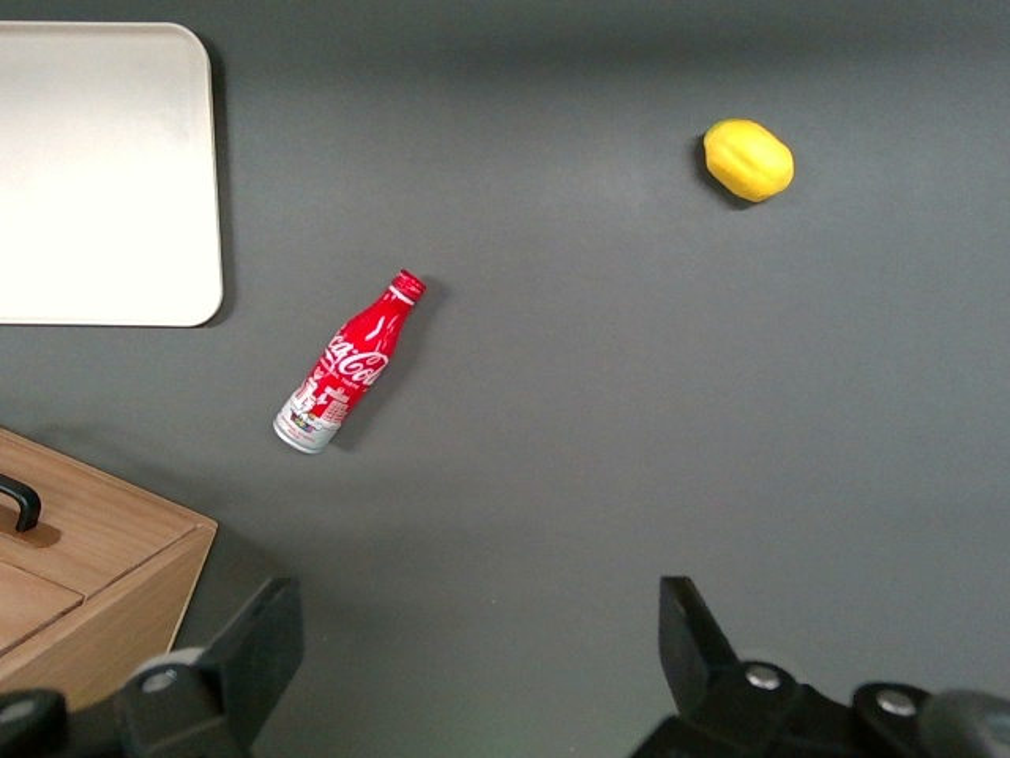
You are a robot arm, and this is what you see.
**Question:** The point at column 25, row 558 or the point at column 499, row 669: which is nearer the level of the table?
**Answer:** The point at column 499, row 669.

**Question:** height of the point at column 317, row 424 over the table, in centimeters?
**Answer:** 4.7 centimetres.

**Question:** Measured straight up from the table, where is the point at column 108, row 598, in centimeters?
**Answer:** 16.5 centimetres.

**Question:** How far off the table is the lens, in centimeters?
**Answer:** 57.3 centimetres.

